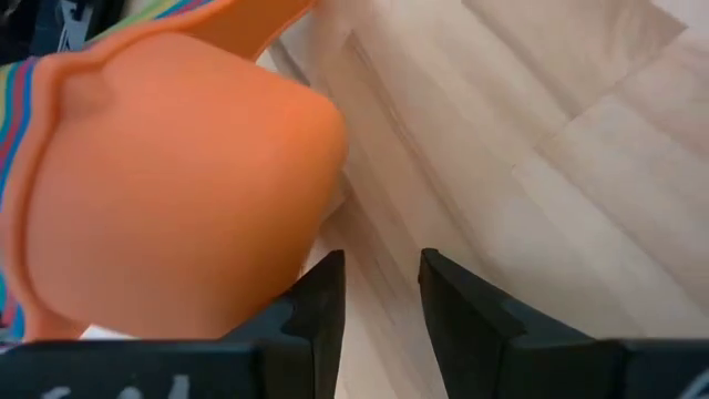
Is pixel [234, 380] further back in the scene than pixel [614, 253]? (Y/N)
N.
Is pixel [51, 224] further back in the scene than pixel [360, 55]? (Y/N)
N.
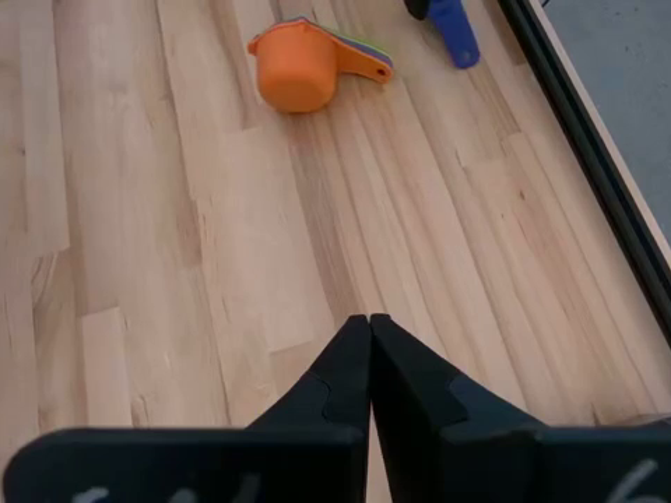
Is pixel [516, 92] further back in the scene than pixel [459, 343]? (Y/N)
Y.
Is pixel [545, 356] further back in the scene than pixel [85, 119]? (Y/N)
N.
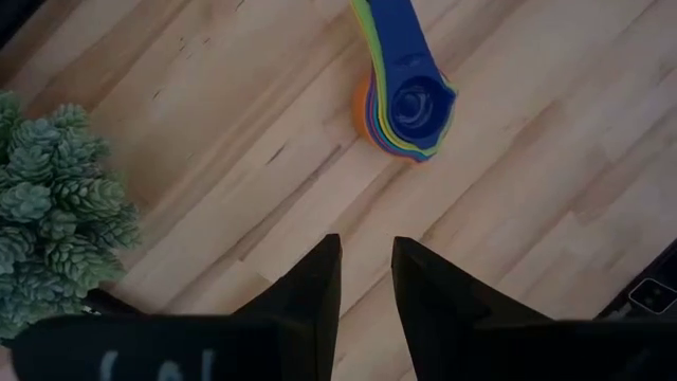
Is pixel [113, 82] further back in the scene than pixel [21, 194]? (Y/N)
Y.
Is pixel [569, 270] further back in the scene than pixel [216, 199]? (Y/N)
Y.
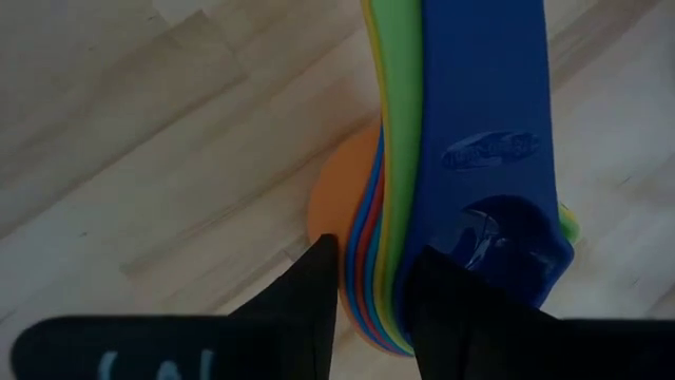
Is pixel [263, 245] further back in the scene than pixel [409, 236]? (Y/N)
Y.
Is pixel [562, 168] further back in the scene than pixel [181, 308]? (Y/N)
Y.
